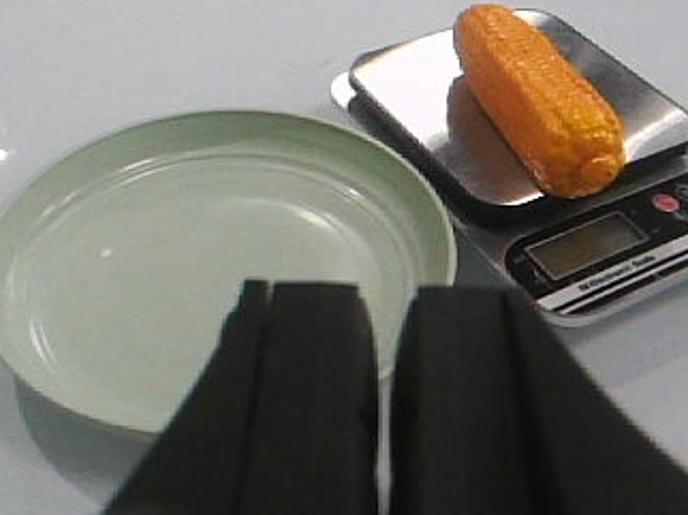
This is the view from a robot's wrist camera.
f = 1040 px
The point at (633,125) and the point at (323,26) differ in depth, and the closer of them is the point at (633,125).
The distance from the point at (385,415) to the point at (323,26) is 12 inches.
In this image, the point at (242,191) is behind the point at (434,430) by roughly 16 inches.
The point at (635,129) has a depth from the camera of 20 inches.
From the lens, the point at (82,229) is about 19 inches away.
Seen from the camera, the point at (385,415) lies at a depth of 16 inches.
The vector from the point at (633,125) to the point at (82,229) has a length of 10 inches.
